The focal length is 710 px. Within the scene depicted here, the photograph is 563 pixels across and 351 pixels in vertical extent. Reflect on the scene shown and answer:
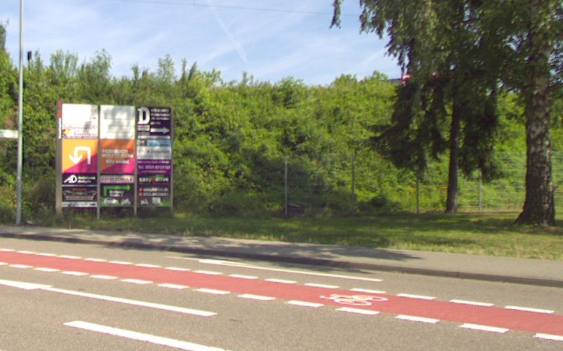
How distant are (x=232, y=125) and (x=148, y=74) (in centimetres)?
557

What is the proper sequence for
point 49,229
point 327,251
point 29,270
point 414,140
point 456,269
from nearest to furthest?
1. point 29,270
2. point 456,269
3. point 327,251
4. point 49,229
5. point 414,140

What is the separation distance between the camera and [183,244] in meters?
17.6

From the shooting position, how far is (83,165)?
75.6ft

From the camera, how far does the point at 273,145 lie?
33.1 m

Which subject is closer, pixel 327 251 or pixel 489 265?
pixel 489 265

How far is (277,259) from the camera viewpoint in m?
15.2

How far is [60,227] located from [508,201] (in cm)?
1854

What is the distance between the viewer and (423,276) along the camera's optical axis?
13744 mm

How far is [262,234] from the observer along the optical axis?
63.8 feet

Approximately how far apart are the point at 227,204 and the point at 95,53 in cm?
1212

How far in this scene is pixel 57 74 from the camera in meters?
31.8

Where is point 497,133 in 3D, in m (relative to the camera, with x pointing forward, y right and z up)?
(25.77, 6.91, 1.35)

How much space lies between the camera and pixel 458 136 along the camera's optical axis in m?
25.3

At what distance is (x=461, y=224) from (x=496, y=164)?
3.73 metres

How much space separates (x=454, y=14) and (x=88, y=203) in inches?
492

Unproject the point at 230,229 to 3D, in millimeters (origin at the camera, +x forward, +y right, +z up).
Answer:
(20488, -1462, -1499)

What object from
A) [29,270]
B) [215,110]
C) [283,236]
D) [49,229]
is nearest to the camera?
[29,270]

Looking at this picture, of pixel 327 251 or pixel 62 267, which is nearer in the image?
pixel 62 267

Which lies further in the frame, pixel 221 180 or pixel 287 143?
pixel 287 143

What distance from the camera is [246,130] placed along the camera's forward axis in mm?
33430

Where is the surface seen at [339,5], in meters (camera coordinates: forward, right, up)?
(15.71, 1.16, 3.53)

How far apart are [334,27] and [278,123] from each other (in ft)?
59.7
